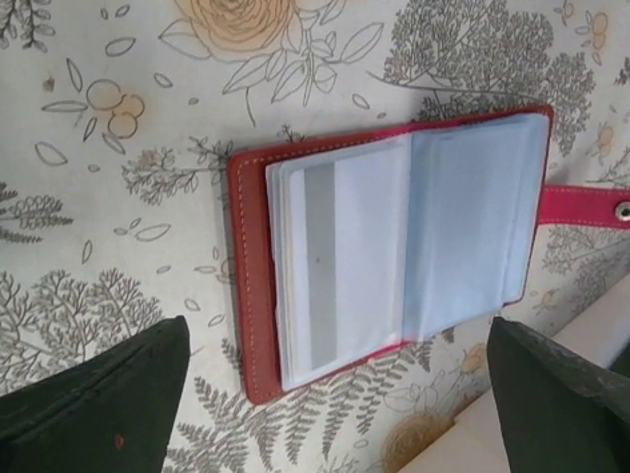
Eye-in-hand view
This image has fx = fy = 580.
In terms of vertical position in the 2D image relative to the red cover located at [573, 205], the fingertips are further down.
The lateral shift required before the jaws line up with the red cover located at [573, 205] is 11.4 centimetres to the right.
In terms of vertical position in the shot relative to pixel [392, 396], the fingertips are further up.
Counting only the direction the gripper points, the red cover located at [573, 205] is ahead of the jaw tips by 12.5 centimetres.
